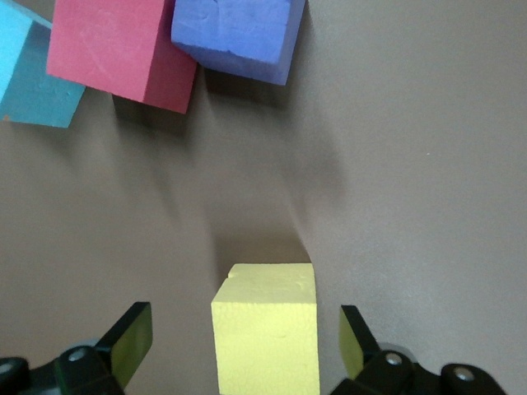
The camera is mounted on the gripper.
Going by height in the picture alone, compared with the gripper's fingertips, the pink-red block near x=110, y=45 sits higher.
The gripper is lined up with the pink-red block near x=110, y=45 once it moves 7 cm left and 14 cm up.
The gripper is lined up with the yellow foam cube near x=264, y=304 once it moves 1 cm right and 1 cm up.
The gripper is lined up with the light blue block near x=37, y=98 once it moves 14 cm left and 12 cm up.
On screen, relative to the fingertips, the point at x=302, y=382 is lower.
